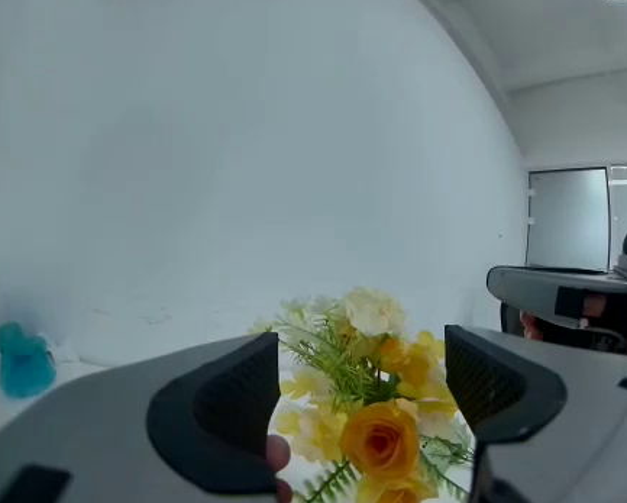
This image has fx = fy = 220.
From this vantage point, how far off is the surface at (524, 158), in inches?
62.0 in
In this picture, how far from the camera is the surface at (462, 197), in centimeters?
93.6 cm
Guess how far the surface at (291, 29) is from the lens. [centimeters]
45.1 cm
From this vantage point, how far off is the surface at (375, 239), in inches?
27.1 in
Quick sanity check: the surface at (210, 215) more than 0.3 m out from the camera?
Yes
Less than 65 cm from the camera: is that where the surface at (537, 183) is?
No
